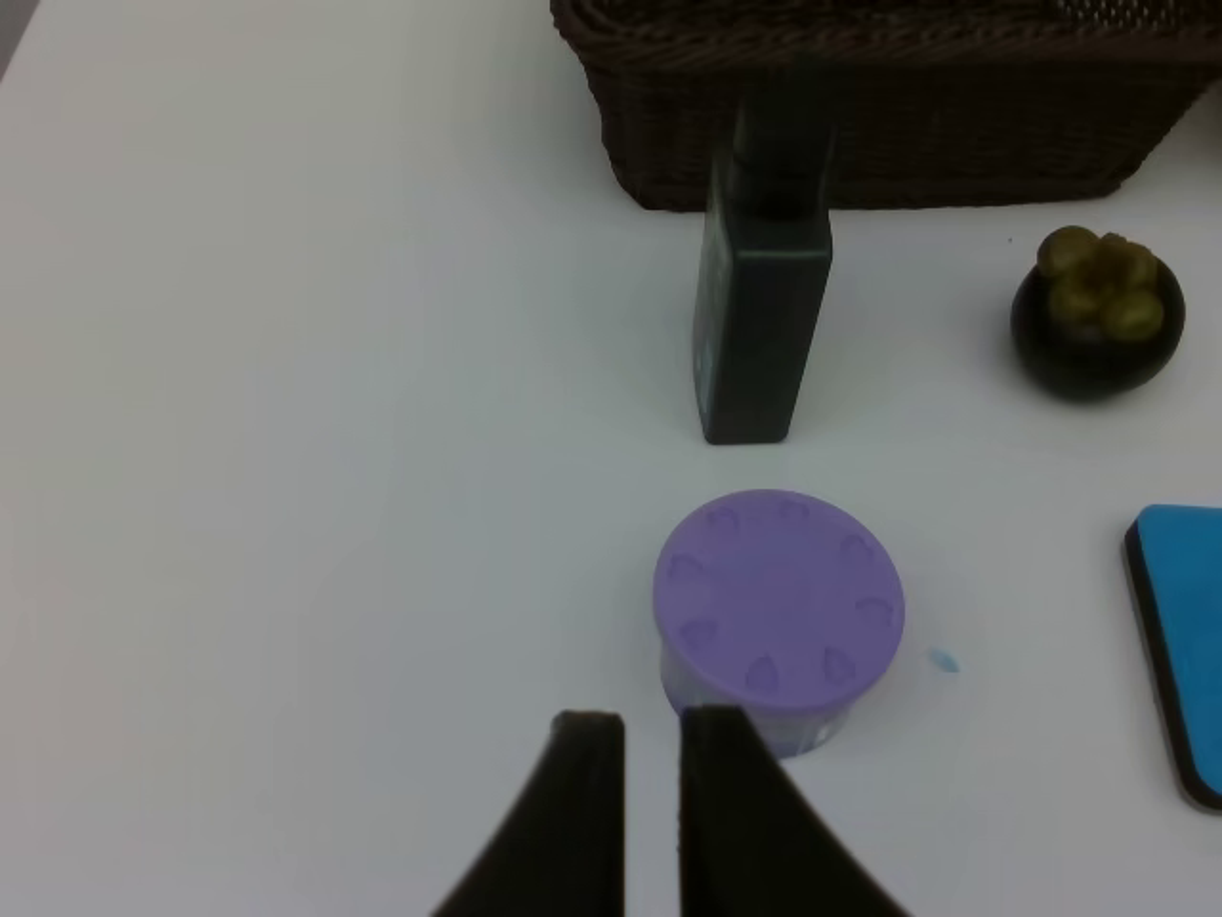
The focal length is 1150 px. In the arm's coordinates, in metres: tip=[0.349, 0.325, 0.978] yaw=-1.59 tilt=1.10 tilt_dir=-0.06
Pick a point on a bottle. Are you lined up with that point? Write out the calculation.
Bottle: pixel (766, 258)
Going straight down, the gripper lands: below the image
Offset right in the image ≈ 0.054 m
Offset up in the image ≈ 0.230 m
Image right, in the arm's axes = (cos(yaw), sin(yaw)) = (cos(-1.59), sin(-1.59)) = (-0.019, -1.000)
Image up, in the arm's axes = (-sin(yaw), cos(yaw)) = (1.000, -0.019)
Move = offset right · image right + offset up · image up = 0.054 · (-0.019, -1.000) + 0.230 · (1.000, -0.019) = (0.229, -0.058) m
Goal = tip + move = (0.349, 0.325) + (0.229, -0.058) = (0.578, 0.267) m
Distance to move = √(0.229² + (-0.058)²) = 0.236 m
Lined up (within 0.02 m)? 0.236 ≥ 0.02, so no
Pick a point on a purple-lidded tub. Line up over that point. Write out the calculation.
Purple-lidded tub: pixel (778, 597)
Going straight down, the gripper lands: below the image
Offset right in the image ≈ 0.058 m
Offset up in the image ≈ 0.138 m
Image right, in the arm's axes = (cos(yaw), sin(yaw)) = (cos(-1.59), sin(-1.59)) = (-0.019, -1.000)
Image up, in the arm's axes = (-sin(yaw), cos(yaw)) = (1.000, -0.019)
Move = offset right · image right + offset up · image up = 0.058 · (-0.019, -1.000) + 0.138 · (1.000, -0.019) = (0.137, -0.061) m
Goal = tip + move = (0.349, 0.325) + (0.137, -0.061) = (0.486, 0.264) m
Distance to move = √(0.137² + (-0.061)²) = 0.150 m
Lined up already (within 0.02 m)? 0.150 ≥ 0.02, so no
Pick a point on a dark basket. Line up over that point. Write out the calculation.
Dark basket: pixel (969, 100)
Going straight down, the gripper lands: below the image
Offset right in the image ≈ 0.147 m
Offset up in the image ≈ 0.351 m
Image right, in the arm's axes = (cos(yaw), sin(yaw)) = (cos(-1.59), sin(-1.59)) = (-0.019, -1.000)
Image up, in the arm's axes = (-sin(yaw), cos(yaw)) = (1.000, -0.019)
Move = offset right · image right + offset up · image up = 0.147 · (-0.019, -1.000) + 0.351 · (1.000, -0.019) = (0.348, -0.154) m
Goal = tip + move = (0.349, 0.325) + (0.348, -0.154) = (0.697, 0.171) m
Distance to move = √(0.348² + (-0.154)²) = 0.381 m
Lined up already (within 0.02 m)? 0.381 ≥ 0.02, so no
